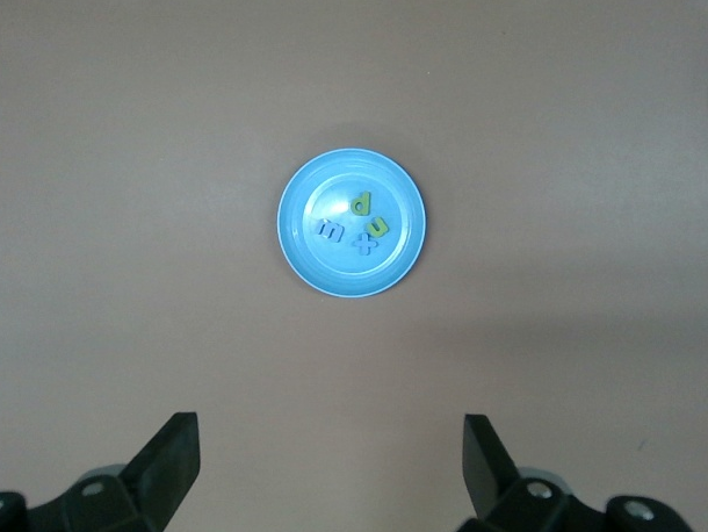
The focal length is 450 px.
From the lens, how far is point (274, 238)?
63.5 centimetres

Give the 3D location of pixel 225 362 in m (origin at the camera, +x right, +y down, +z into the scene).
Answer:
(-0.187, 0.142, 0.656)

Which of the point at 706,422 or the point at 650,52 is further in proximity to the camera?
the point at 706,422

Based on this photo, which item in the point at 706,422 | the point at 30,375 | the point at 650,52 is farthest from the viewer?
the point at 30,375

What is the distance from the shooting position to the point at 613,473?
0.633 m

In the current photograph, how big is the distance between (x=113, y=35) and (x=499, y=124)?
0.545m

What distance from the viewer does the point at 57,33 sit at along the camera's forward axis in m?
0.628

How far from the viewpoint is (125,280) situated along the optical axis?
0.655 metres

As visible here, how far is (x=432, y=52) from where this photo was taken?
0.598 metres

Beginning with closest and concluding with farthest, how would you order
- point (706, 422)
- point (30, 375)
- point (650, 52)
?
1. point (650, 52)
2. point (706, 422)
3. point (30, 375)

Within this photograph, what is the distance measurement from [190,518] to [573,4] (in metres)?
0.910

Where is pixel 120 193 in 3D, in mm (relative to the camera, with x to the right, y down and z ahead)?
(-334, -104, 643)

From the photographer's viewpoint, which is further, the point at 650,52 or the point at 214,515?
the point at 214,515

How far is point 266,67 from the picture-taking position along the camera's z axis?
61.3cm

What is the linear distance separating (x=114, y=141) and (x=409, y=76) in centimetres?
42.2

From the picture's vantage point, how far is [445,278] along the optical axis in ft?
2.046

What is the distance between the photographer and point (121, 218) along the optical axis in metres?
0.647

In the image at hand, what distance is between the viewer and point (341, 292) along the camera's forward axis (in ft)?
2.016

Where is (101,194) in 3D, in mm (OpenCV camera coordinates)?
(-362, -102, 645)

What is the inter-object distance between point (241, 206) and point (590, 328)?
1.687ft

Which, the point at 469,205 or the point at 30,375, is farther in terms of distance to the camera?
the point at 30,375

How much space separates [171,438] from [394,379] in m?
0.534

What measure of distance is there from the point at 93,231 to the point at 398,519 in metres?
0.616
